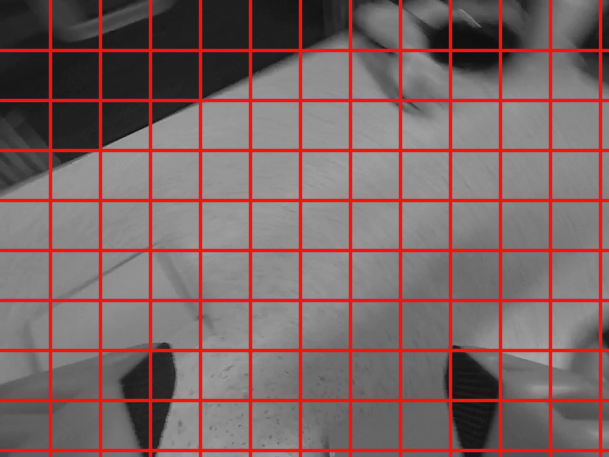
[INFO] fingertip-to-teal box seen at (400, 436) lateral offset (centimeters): 7.9 to the right
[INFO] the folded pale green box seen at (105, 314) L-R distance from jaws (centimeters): 19.8 to the left
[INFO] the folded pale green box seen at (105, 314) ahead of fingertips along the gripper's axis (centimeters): 20.8
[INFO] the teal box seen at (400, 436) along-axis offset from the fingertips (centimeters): 13.6
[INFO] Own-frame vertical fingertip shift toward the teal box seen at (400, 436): down
